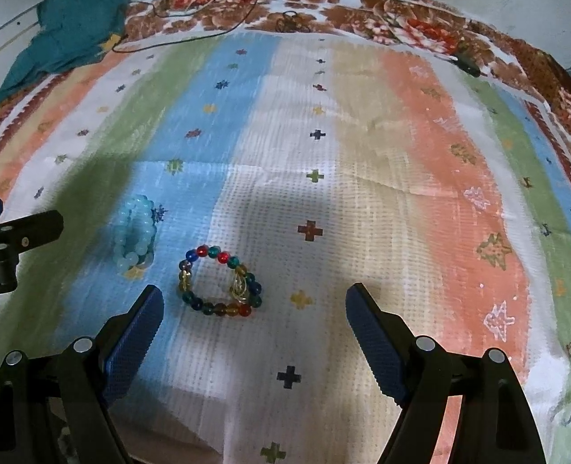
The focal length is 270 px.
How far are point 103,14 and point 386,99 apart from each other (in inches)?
32.35

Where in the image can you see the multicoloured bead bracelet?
[222,283]

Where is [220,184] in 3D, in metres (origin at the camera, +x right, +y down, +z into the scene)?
(-0.062, -0.046, 0.254)

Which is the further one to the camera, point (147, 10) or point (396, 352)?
point (147, 10)

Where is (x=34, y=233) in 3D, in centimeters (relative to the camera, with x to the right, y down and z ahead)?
(-13.3, 0.3, 10.1)

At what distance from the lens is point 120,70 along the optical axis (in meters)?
0.404

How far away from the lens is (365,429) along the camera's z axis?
148 mm

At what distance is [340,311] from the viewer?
0.193 metres

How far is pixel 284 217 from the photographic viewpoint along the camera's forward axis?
23.2 centimetres

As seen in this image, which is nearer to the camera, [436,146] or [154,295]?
[154,295]

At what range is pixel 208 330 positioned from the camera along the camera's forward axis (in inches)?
7.30

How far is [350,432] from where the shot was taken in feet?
0.480

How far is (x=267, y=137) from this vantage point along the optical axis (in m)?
0.286

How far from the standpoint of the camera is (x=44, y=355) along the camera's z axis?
151mm

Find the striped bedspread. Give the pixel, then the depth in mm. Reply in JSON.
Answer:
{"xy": [393, 152], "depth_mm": 279}

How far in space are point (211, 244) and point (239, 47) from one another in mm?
408

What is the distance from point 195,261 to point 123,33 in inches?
30.30

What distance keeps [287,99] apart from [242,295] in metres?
0.256

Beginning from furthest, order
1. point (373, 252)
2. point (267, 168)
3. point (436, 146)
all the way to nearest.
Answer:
point (436, 146), point (267, 168), point (373, 252)
